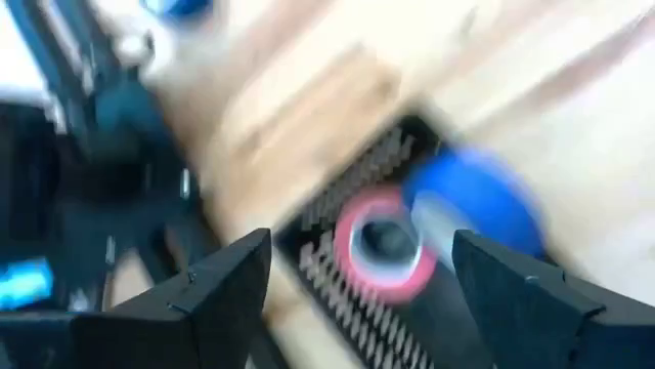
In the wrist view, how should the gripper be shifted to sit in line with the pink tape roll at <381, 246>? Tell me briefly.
0.8 inches right and 1.9 inches down.
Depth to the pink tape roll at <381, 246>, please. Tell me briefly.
The pink tape roll at <381, 246> sits about 8.0 inches away.
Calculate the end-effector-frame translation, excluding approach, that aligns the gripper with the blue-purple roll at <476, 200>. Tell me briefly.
Jog 2.0 inches right and 0.1 inches up.
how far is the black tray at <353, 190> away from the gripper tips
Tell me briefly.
3.8 inches, roughly.
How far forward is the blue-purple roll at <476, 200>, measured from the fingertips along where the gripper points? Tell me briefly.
Around 1.3 inches to go.
